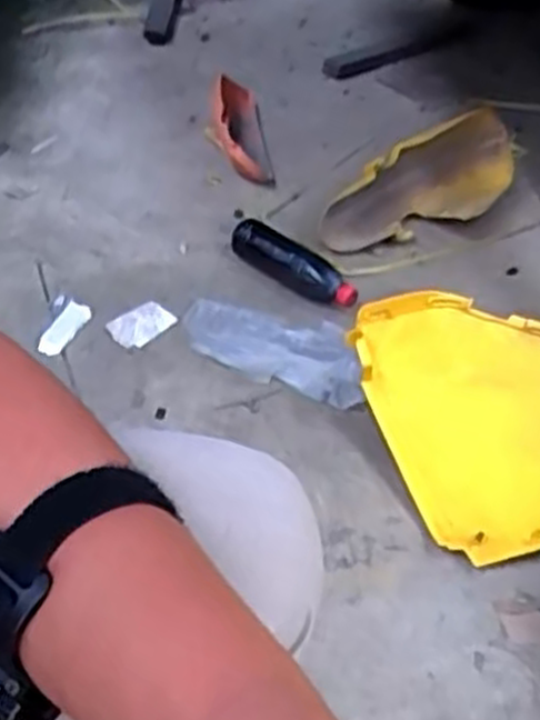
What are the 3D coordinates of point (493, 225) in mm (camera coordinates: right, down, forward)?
(360, -217, 1460)

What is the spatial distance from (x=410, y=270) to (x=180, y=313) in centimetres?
36.4

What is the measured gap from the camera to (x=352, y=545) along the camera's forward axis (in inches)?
39.61

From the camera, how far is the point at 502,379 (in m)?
1.084

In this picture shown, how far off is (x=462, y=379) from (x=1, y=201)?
803mm

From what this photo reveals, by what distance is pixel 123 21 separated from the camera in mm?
1874

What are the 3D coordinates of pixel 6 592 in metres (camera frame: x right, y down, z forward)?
(-0.084, 0.074, 0.272)

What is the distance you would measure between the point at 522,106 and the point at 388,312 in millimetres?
742

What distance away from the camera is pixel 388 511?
101.4 cm

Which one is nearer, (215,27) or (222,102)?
(222,102)

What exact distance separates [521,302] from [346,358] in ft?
1.160

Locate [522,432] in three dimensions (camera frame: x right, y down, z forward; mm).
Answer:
(300, 88, 1065)

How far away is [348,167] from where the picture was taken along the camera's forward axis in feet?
4.810

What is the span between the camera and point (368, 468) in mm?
1057

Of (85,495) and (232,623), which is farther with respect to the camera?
(85,495)

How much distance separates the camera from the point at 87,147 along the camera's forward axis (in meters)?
1.555

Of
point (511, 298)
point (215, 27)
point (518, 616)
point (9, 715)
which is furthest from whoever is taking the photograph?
point (215, 27)

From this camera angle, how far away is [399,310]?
43.54 inches

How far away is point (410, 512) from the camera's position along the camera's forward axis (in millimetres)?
1014

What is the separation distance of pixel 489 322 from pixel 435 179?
452mm

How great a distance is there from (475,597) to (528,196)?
76.9 centimetres

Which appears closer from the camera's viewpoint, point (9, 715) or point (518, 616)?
point (9, 715)

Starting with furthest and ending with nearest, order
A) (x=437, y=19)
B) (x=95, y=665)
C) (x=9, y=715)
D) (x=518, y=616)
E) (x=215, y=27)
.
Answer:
(x=215, y=27), (x=437, y=19), (x=518, y=616), (x=9, y=715), (x=95, y=665)
